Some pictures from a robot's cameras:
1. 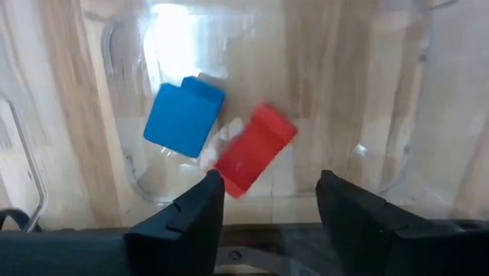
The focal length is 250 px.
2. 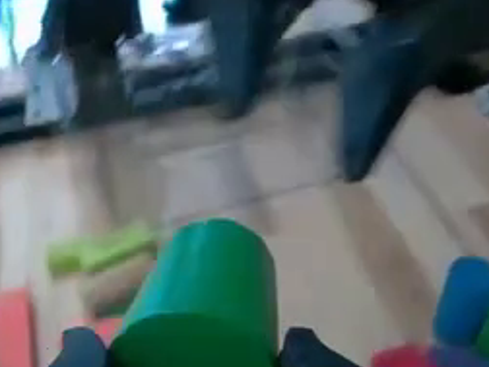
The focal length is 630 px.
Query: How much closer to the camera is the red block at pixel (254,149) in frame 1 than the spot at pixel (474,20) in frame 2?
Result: 9.0 centimeters
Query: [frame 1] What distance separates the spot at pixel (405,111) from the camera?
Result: 18.9 centimeters
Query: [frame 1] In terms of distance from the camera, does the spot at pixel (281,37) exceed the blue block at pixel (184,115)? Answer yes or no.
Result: yes
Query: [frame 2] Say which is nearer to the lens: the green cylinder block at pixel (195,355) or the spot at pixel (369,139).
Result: the green cylinder block at pixel (195,355)
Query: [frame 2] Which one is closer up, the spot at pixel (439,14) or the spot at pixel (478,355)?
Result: the spot at pixel (439,14)
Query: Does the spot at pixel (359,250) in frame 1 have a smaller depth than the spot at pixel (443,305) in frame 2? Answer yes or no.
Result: yes
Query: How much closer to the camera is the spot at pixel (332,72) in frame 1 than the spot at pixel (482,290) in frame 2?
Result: 23.4 centimeters
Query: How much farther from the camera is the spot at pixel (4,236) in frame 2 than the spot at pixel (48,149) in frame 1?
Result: 36.2 centimeters
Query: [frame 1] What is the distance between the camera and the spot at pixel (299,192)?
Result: 20.7 centimeters
